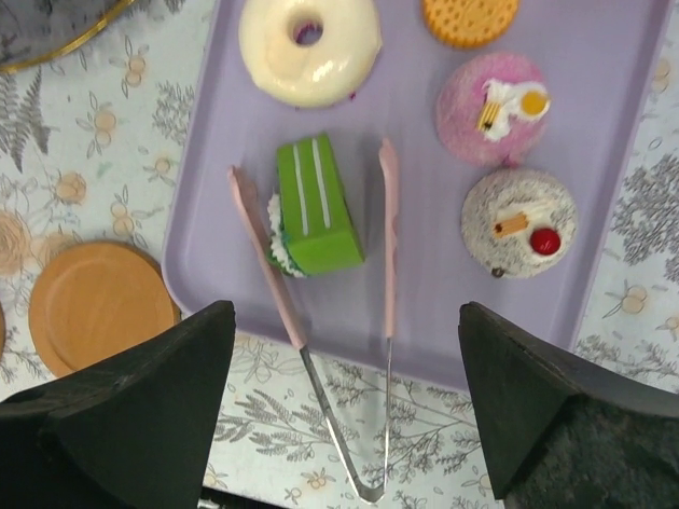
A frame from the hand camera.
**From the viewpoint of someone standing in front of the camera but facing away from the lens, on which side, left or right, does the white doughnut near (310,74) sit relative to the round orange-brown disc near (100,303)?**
right

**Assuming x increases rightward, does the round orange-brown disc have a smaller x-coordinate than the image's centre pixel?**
yes

